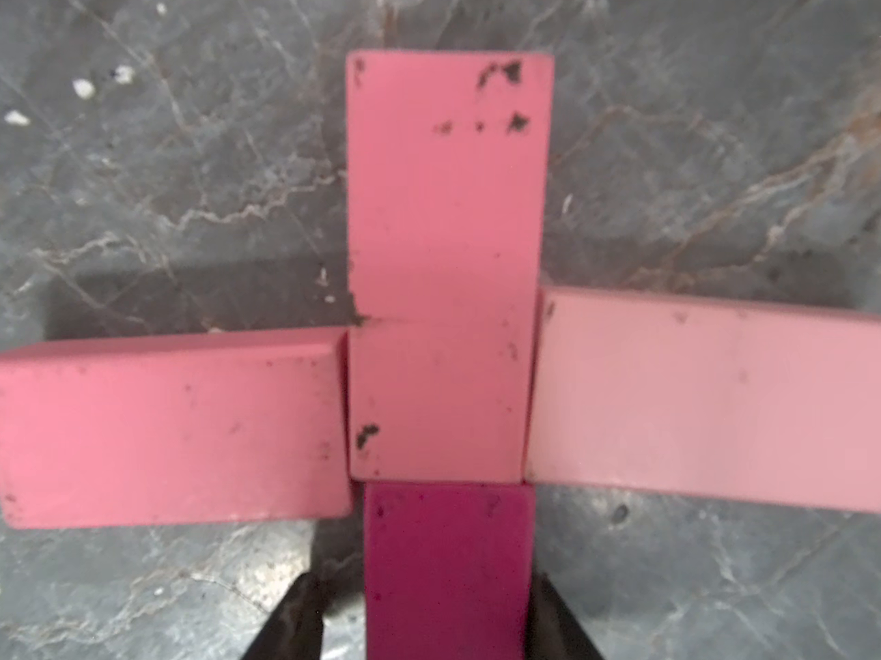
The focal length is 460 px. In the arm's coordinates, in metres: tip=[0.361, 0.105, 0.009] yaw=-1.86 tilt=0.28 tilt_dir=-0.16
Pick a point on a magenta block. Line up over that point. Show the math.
Magenta block: pixel (446, 599)
Where the gripper would land: (430, 596)
Gap right in the picture ≈ 0.003 m
Gap up in the picture ≈ 0.011 m
Picture right, in the arm's axes = (cos(yaw), sin(yaw)) = (cos(-1.86), sin(-1.86)) = (-0.285, -0.958)
Picture up, in the arm's axes = (-sin(yaw), cos(yaw)) = (0.958, -0.285)
Move = gap right * picture right + gap up * picture up = 0.003 * (-0.285, -0.958) + 0.011 * (0.958, -0.285) = (0.010, -0.006) m
Target = tip + move = (0.361, 0.105) + (0.010, -0.006) = (0.371, 0.099) m
Length of the move = sqrt(0.010^2 + (-0.006)^2) = 0.012 m
Already lined up (within 0.02 m)? 0.012 < 0.02, so yes
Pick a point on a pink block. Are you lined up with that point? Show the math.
Pink block: pixel (446, 209)
Where the gripper would land: (430, 596)
Gap right in the picture ≈ 0.002 m
Gap up in the picture ≈ 0.071 m
Picture right, in the arm's axes = (cos(yaw), sin(yaw)) = (cos(-1.86), sin(-1.86)) = (-0.285, -0.958)
Picture up, in the arm's axes = (-sin(yaw), cos(yaw)) = (0.958, -0.285)
Move = gap right * picture right + gap up * picture up = 0.002 * (-0.285, -0.958) + 0.071 * (0.958, -0.285) = (0.067, -0.022) m
Target = tip + move = (0.361, 0.105) + (0.067, -0.022) = (0.428, 0.083) m
Length of the move = sqrt(0.067^2 + (-0.022)^2) = 0.071 m
Lined up (within 0.02 m)? 0.071 >= 0.02, so no
